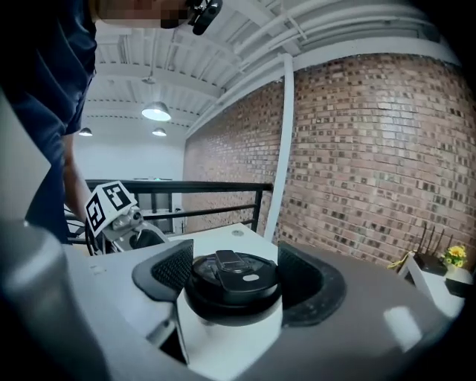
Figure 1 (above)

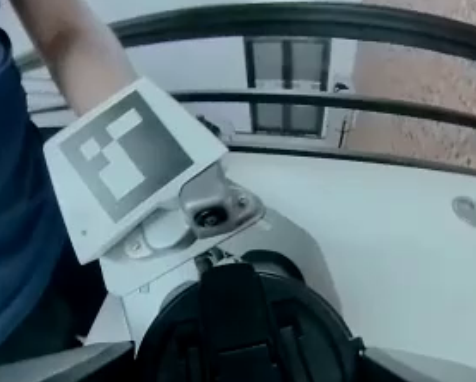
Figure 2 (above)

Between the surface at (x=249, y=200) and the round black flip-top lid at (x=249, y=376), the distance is 0.1 m.
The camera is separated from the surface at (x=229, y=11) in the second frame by 0.5 m.
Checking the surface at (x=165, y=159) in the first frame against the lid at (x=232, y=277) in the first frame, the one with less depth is the lid at (x=232, y=277) in the first frame.
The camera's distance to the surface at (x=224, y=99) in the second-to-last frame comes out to 1.9 m.
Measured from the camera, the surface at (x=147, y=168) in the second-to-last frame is 3.8 m away.
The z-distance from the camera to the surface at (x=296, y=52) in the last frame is 4.3 m.
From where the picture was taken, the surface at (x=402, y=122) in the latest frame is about 2.1 m away.
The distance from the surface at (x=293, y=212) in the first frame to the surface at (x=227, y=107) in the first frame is 2.3 m.
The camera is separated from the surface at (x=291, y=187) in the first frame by 1.1 m.
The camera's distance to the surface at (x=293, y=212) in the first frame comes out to 1.0 m.
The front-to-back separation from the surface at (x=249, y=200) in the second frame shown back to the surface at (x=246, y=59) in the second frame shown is 4.3 m.
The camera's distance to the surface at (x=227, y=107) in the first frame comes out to 2.0 m.
